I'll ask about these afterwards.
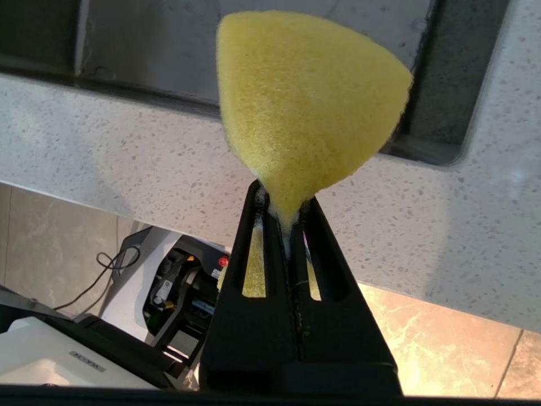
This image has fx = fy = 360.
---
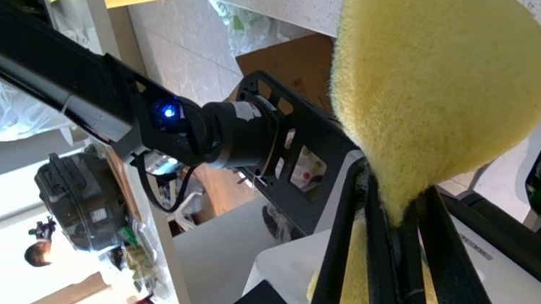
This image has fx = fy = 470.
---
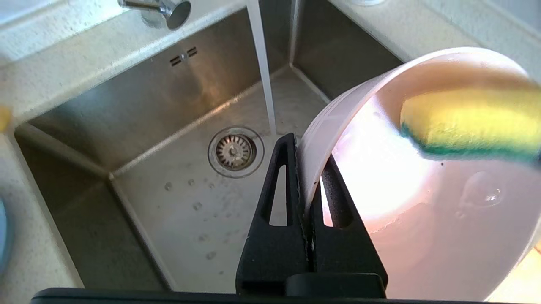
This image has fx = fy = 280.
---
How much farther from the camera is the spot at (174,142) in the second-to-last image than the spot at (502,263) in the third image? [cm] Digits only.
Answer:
40.3
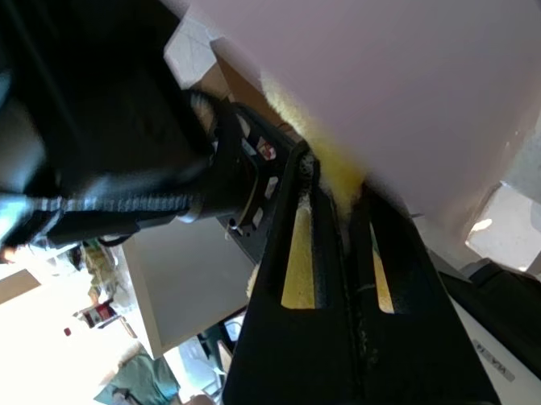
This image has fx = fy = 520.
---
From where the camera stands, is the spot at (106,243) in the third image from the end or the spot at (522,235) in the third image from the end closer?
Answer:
spot at (522,235) in the third image from the end
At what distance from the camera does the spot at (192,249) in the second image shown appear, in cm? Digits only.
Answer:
215.6
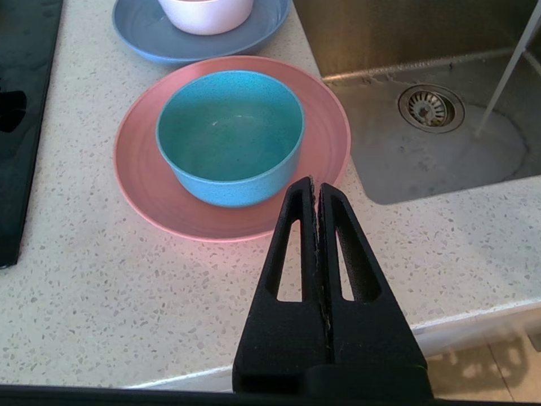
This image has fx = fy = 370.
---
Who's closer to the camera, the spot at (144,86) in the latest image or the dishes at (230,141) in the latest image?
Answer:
dishes at (230,141) in the latest image
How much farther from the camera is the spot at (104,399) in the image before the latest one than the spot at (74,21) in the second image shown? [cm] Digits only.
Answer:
261.6
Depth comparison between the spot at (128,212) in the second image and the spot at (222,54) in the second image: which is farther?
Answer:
spot at (222,54) in the second image
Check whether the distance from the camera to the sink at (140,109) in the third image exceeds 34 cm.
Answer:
Yes.
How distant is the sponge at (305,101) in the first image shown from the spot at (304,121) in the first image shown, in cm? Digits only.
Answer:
0.6
